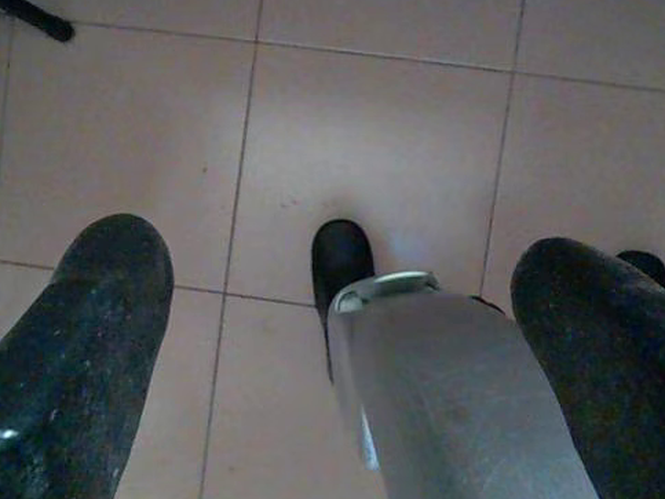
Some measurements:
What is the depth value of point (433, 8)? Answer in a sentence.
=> Point (433, 8) has a depth from the camera of 62.7 cm.
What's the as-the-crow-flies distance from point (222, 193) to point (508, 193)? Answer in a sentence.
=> In the real scene, point (222, 193) and point (508, 193) are separated by 33.4 cm, point to point.
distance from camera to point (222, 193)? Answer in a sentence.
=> Measured from the camera, point (222, 193) is 65.7 cm away.
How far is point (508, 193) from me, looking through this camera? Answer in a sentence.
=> In this image, the depth of point (508, 193) is roughly 65.6 cm.
